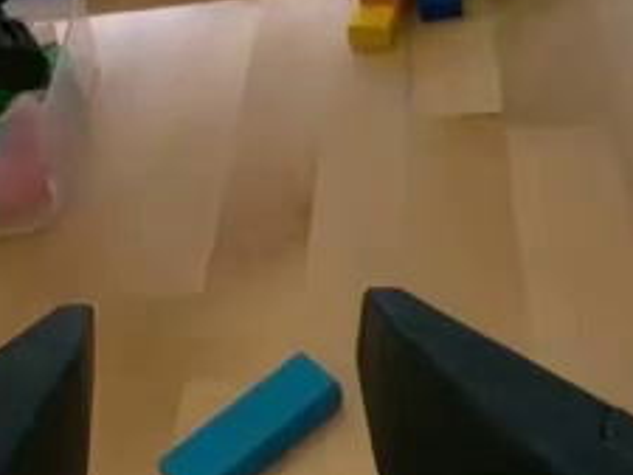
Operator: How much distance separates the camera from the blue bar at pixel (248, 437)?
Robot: Approximately 36.0 cm
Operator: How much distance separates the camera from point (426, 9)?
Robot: Approximately 56.6 cm
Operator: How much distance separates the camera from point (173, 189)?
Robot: Approximately 49.0 cm
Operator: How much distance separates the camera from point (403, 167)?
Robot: Approximately 47.9 cm
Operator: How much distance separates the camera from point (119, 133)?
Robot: Approximately 53.1 cm
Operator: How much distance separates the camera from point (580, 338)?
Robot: Approximately 39.5 cm
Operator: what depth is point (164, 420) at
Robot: Approximately 38.6 cm
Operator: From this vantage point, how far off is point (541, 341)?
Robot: Approximately 39.6 cm
